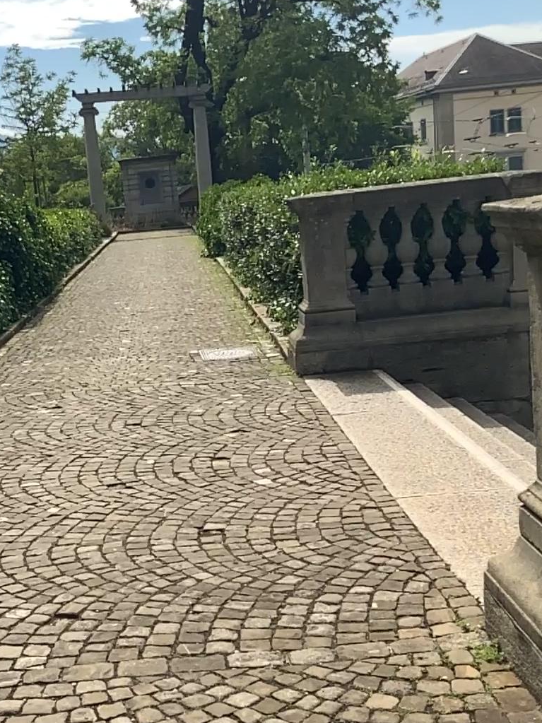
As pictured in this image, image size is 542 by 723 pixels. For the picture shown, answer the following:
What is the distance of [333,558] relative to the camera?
15.0ft

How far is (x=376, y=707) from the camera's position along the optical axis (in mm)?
3291

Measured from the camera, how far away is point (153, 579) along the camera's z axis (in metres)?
4.42

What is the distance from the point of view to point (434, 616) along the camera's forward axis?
3.98m

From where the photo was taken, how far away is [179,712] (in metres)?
3.31

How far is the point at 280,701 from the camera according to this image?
3357 mm
